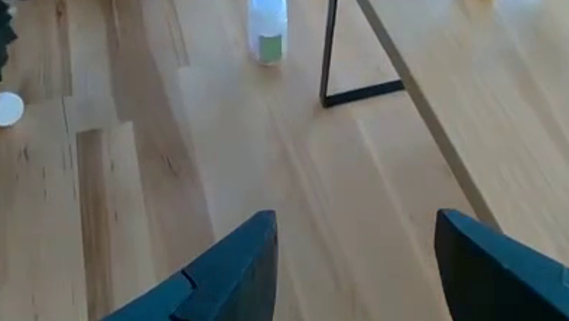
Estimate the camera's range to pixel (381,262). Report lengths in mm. About 331 mm.
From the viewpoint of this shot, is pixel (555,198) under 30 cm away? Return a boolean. True
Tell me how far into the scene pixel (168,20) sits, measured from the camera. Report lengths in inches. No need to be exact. About 18 in.
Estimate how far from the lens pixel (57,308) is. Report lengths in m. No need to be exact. About 0.31 m.
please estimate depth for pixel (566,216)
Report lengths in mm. About 189 mm.
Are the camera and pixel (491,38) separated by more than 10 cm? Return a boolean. True
